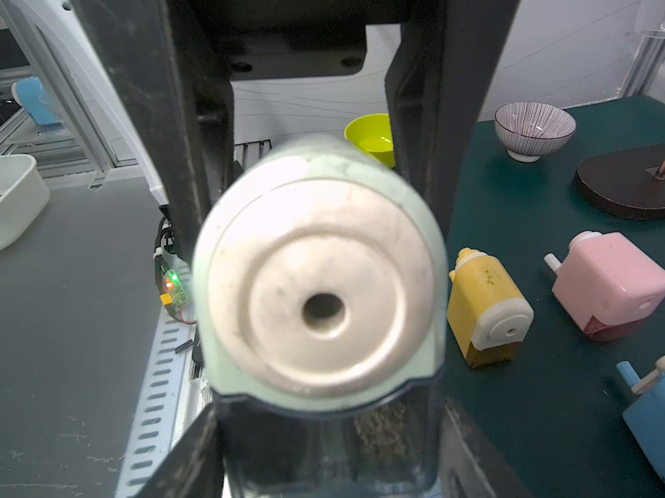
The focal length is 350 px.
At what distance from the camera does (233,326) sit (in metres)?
0.07

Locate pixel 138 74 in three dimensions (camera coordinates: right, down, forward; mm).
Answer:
(-42, -35, 73)

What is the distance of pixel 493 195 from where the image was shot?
529mm

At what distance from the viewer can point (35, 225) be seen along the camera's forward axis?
541 millimetres

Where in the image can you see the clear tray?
[328, 451]

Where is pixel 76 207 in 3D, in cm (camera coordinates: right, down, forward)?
(-42.0, -6.5, 56.8)

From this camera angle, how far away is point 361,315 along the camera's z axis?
0.07 meters

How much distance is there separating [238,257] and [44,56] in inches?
25.65

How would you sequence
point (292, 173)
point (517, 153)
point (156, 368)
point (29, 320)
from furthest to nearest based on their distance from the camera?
point (517, 153)
point (29, 320)
point (156, 368)
point (292, 173)

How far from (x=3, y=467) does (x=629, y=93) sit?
104.8 cm

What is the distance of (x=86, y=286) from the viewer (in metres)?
0.45

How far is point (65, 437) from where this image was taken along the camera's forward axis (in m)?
0.33

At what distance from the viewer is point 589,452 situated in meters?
0.31

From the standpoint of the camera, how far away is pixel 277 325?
0.221ft

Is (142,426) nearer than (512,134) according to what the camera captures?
Yes

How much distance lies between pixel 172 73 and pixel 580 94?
0.82 meters

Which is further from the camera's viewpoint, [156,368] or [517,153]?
[517,153]

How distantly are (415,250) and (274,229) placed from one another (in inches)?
1.13
